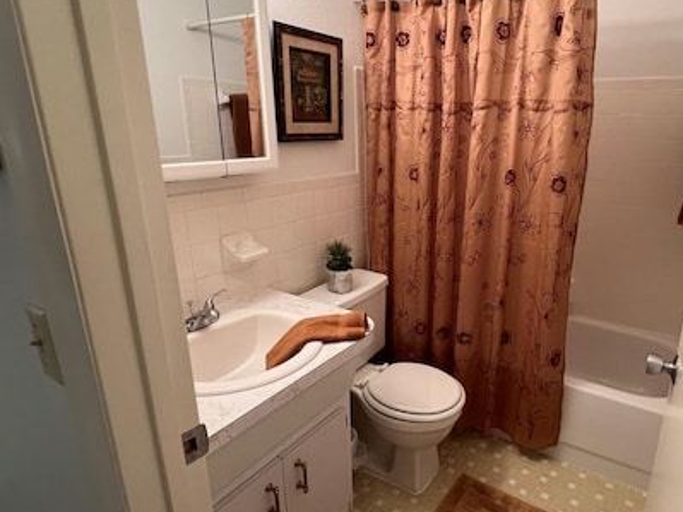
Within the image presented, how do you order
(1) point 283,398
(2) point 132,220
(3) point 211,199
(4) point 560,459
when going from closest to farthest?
1. (2) point 132,220
2. (1) point 283,398
3. (3) point 211,199
4. (4) point 560,459

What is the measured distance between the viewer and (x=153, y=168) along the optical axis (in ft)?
2.02

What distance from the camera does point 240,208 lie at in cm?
155

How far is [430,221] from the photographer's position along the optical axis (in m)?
1.84

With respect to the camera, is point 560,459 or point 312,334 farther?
point 560,459

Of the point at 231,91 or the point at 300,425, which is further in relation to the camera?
the point at 231,91

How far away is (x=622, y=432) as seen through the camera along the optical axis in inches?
61.6

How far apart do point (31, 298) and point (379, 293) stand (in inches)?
52.3

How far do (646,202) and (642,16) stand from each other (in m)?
0.86

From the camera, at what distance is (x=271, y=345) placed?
57.6 inches

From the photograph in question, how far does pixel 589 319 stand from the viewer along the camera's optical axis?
223 cm

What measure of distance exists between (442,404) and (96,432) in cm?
118

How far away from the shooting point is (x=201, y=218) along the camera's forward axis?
146 centimetres

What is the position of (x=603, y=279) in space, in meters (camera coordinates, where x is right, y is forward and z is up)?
(1.42, 2.16, -0.13)

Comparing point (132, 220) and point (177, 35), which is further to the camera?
point (177, 35)

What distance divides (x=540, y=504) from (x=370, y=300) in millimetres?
1044

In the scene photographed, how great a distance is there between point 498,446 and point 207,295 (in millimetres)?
1409

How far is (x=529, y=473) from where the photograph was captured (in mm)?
1726

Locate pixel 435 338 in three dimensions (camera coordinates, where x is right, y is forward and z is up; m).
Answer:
(0.43, 1.92, -0.37)

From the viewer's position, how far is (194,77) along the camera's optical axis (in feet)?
4.57

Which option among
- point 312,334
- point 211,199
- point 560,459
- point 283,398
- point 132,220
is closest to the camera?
point 132,220

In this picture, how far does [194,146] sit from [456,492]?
155 centimetres

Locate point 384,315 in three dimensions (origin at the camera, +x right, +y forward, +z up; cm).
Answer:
(21, 198, -27)
